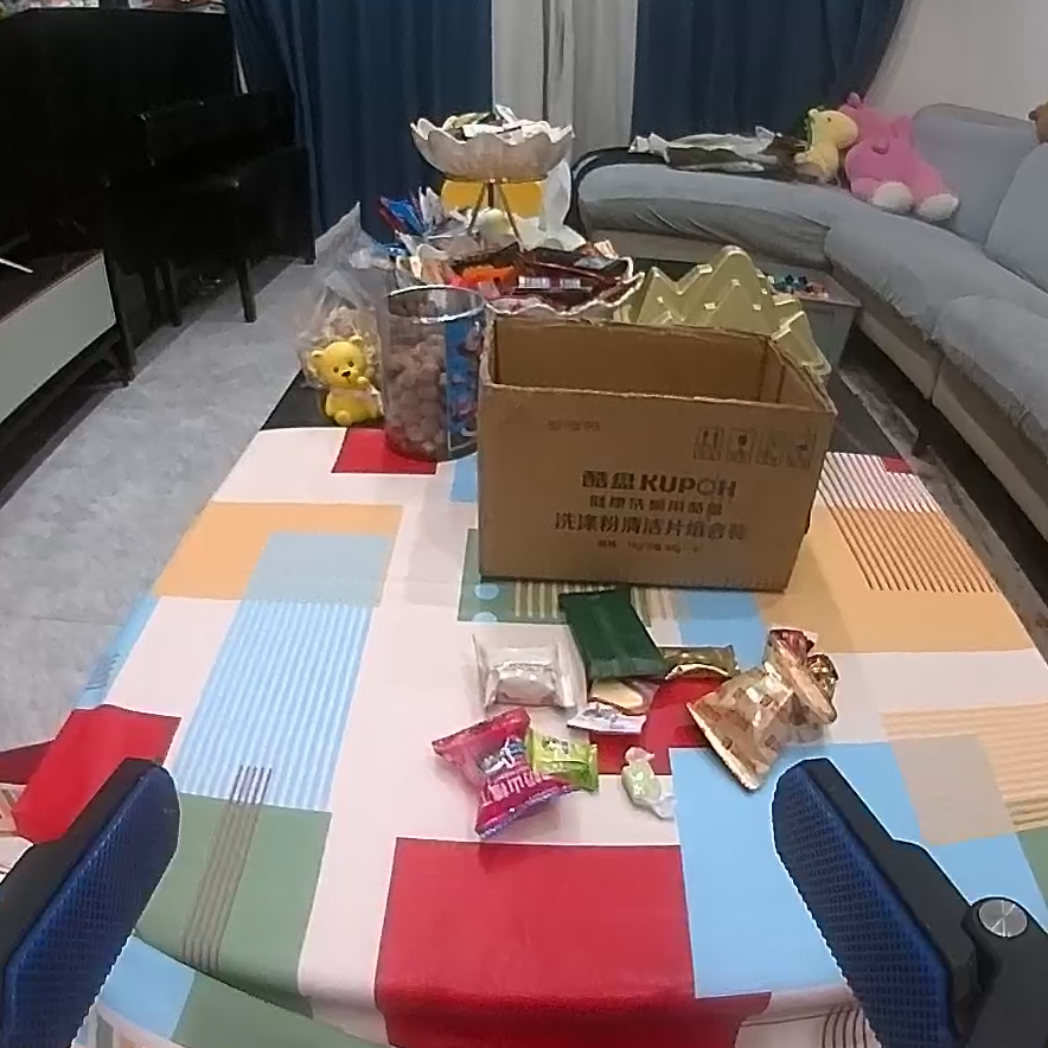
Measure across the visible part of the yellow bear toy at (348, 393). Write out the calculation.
Actual span ≈ 8.7 cm
Endpoints: (332, 343), (359, 424)
Span in pixels = √((359 - 332)² + (424 - 343)²) = 85 px
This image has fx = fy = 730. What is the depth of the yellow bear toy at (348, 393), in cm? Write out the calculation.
Distance from the camera = focal length · actual span / span in pixels = 730 · 8.7 / 85 = 74.7 cm
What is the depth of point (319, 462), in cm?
67.4
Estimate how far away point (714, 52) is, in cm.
222.4
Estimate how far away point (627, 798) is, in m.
0.39
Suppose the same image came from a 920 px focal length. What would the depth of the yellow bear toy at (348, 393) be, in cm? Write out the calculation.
Distance from the camera = focal length · actual span / span in pixels = 920 · 8.7 / 85 = 94.2 cm
